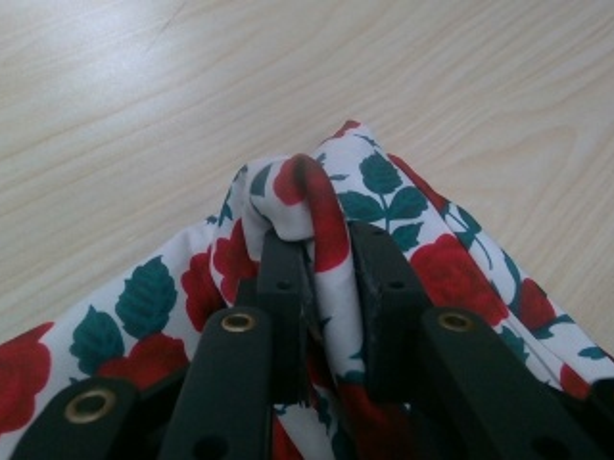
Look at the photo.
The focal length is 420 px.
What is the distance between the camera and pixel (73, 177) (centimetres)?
Approx. 16.0 centimetres
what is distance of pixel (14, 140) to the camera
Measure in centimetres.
Approx. 16.3 centimetres
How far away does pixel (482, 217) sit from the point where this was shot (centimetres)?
Approx. 17.7 centimetres
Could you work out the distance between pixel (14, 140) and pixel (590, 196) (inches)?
Approx. 9.8 inches
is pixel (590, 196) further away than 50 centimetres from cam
No
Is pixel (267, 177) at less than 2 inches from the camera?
No
